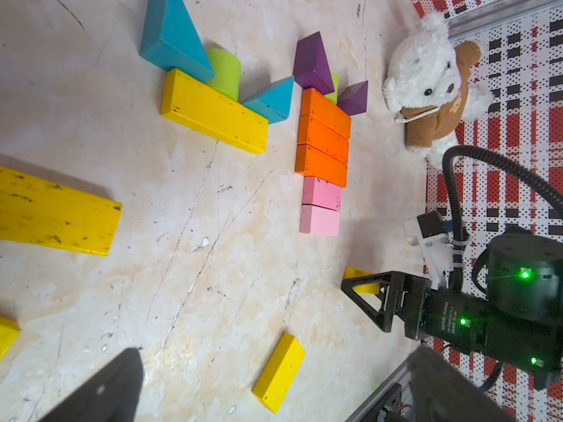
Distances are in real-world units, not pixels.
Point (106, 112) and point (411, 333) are 348 millimetres apart.
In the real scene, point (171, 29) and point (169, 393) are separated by 229 millimetres, point to point.
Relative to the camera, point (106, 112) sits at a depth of 164 millimetres.
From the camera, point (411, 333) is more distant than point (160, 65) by 131 millimetres.
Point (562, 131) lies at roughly 572 millimetres from the camera.
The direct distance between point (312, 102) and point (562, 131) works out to 605 millimetres.
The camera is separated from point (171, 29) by 163 millimetres.
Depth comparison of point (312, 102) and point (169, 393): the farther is point (312, 102).
